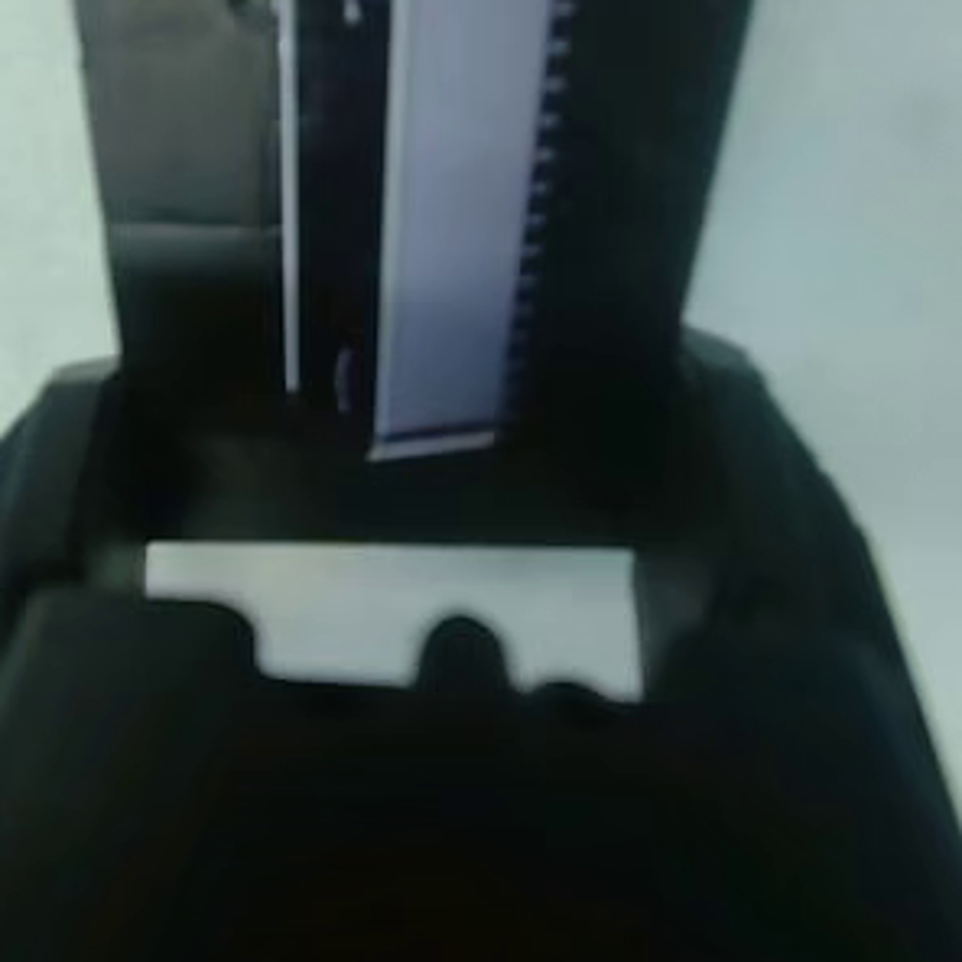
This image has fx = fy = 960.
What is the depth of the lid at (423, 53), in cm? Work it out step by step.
Physical size: about 5.5 cm
Endpoints: (82, 53), (739, 53)
Size in the image = 739 - 82 = 657 px
Distance = focal length * physical size / size in the image = 960 * 5.5 / 657 = 8.0 cm
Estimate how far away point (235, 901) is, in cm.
4.4
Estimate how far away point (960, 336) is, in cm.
14.4
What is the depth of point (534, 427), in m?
0.099
